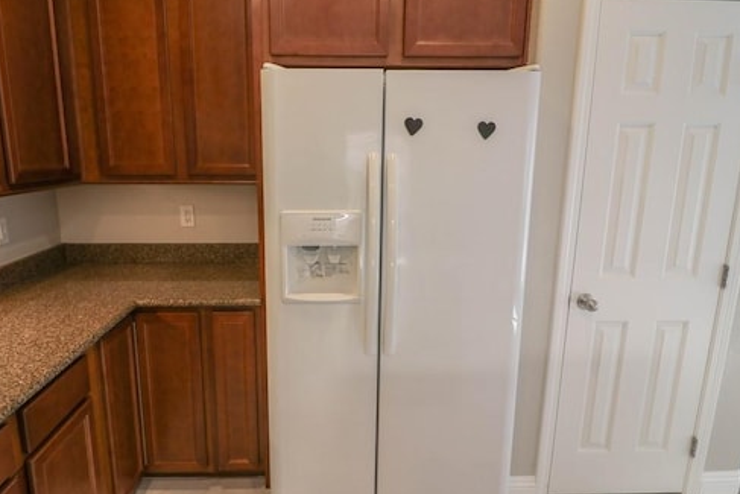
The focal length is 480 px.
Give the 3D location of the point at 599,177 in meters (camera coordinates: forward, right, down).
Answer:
(1.97, 0.90, -0.28)

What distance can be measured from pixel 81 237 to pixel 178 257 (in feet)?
1.71

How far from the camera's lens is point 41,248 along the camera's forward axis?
223cm

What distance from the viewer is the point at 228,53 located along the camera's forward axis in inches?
80.4

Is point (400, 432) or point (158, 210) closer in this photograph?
point (400, 432)

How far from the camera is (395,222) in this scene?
1.66 meters

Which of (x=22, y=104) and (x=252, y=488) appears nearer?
(x=22, y=104)

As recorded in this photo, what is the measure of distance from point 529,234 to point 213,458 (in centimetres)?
170

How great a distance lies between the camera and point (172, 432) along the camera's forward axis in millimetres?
2086

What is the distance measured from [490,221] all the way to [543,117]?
0.51m

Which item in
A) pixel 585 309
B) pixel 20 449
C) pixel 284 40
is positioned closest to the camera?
pixel 20 449

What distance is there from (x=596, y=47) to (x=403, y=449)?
5.53 ft

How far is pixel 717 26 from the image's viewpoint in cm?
189

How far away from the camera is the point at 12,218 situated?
2022 millimetres

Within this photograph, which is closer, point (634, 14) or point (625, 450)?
point (634, 14)

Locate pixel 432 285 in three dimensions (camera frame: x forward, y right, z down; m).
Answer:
(1.75, 0.22, 0.14)

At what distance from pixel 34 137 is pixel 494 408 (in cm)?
205

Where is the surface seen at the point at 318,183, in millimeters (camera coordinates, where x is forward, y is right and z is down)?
(1622, -180, -218)

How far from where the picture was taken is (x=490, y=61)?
1743 mm

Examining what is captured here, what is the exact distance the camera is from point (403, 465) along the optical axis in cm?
190

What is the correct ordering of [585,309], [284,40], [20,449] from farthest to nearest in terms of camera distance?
1. [585,309]
2. [284,40]
3. [20,449]

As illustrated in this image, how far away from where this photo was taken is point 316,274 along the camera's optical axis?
68.1 inches

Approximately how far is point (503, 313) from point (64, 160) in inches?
75.4
